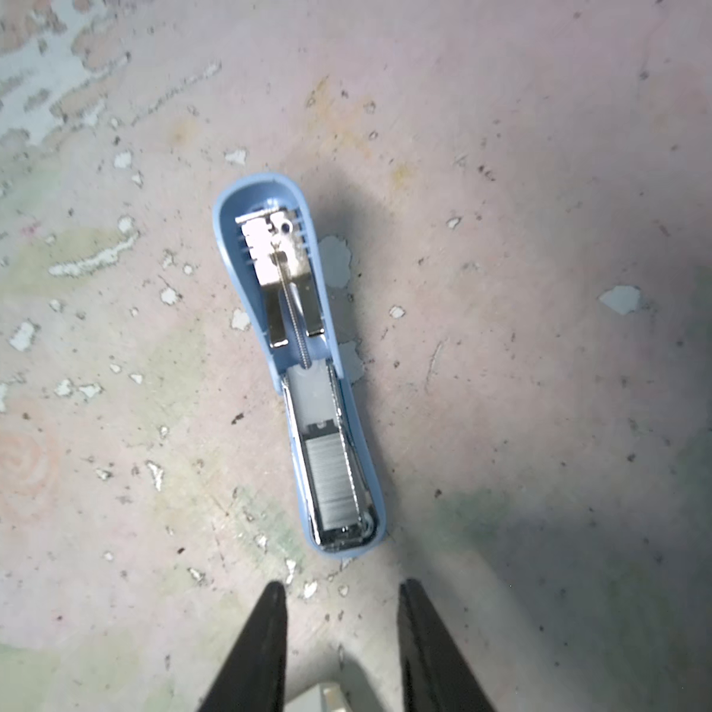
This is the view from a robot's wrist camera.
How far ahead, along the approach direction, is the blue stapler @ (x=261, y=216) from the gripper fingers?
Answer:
roughly 0.056 m
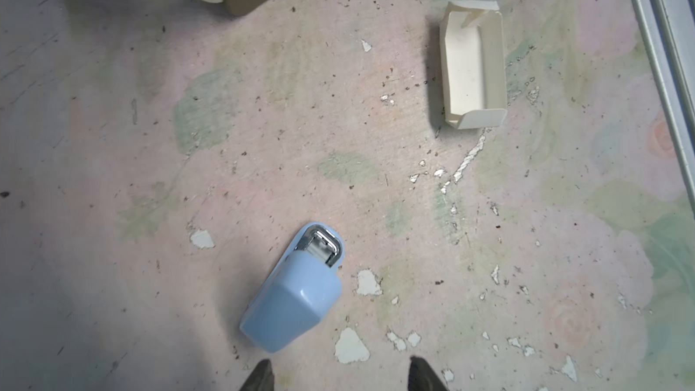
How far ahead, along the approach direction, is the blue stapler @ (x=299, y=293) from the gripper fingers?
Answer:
roughly 0.025 m
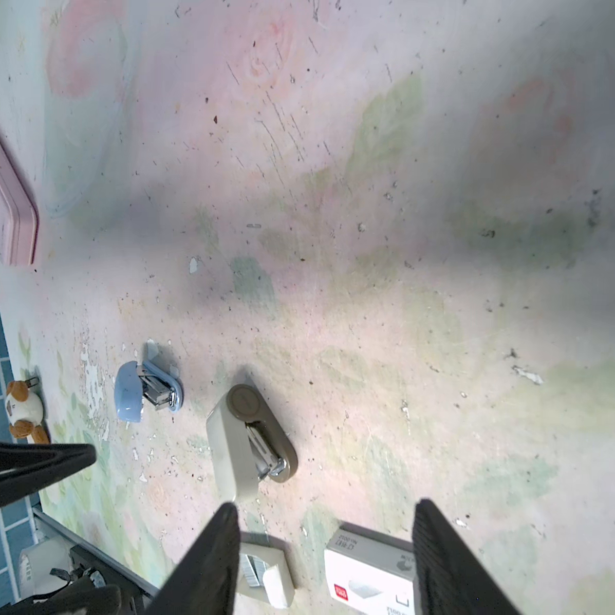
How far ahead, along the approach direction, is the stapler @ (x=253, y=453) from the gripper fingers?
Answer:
roughly 0.102 m
